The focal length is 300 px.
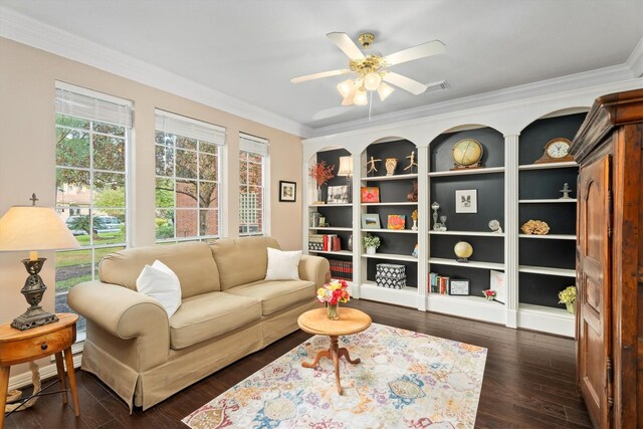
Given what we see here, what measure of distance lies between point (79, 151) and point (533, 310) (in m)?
4.88

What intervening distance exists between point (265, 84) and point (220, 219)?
174 centimetres

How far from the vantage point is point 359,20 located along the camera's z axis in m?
2.27

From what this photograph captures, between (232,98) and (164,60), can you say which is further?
(232,98)

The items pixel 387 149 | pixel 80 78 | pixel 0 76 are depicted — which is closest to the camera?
pixel 0 76

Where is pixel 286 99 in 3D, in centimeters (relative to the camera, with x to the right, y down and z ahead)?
(-45, -149, 391)

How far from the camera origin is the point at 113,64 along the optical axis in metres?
2.77

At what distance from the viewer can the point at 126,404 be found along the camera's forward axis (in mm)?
2066

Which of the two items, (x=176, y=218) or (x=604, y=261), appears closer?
(x=604, y=261)

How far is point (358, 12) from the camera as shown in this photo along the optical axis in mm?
2174

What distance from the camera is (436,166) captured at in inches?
164

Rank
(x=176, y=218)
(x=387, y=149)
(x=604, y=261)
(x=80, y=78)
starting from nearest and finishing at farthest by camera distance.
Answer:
(x=604, y=261) → (x=80, y=78) → (x=176, y=218) → (x=387, y=149)

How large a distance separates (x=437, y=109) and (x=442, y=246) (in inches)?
75.2

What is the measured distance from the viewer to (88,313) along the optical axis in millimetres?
2141

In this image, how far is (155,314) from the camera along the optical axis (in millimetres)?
2055

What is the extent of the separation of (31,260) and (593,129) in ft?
11.2

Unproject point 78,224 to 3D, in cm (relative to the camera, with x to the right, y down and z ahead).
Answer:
(-219, 9, 271)

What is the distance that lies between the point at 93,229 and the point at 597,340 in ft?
12.5

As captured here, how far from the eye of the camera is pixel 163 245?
3033mm

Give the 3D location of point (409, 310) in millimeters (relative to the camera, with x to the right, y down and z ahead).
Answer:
(1167, 1280, 3988)

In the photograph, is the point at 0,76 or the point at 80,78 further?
the point at 80,78

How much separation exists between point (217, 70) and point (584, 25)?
3223 millimetres

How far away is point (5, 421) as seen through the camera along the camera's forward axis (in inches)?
74.5
